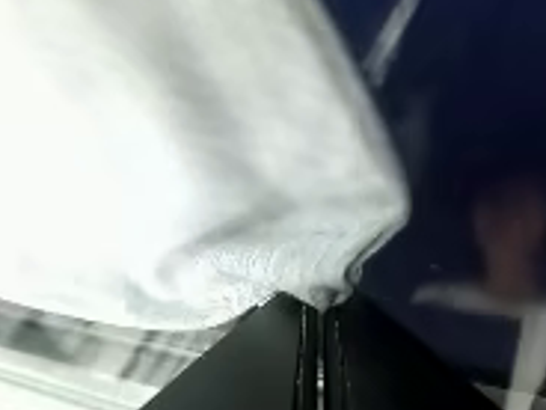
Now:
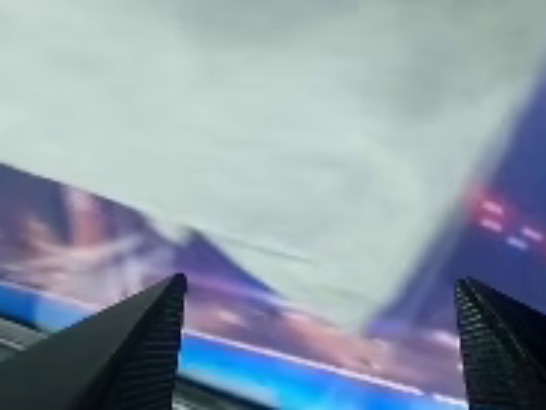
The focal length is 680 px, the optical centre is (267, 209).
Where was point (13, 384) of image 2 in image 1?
on the gripper
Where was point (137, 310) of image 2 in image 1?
on the gripper
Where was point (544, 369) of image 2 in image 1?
on the gripper
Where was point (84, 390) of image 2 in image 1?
on the gripper
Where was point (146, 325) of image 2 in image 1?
on the gripper
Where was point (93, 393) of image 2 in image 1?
on the gripper
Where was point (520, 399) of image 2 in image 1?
on the gripper
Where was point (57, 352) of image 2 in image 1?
on the gripper
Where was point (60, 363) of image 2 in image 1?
on the gripper
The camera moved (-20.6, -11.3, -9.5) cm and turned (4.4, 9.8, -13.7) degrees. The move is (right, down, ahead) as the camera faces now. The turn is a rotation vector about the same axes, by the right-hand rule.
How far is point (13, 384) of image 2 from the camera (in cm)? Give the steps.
Match in image 1: it moves with the camera, so can't triangulate
Depth ≈ 11.4 cm
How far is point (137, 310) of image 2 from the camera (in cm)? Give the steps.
Match in image 1: it moves with the camera, so can't triangulate
Depth ≈ 14.9 cm
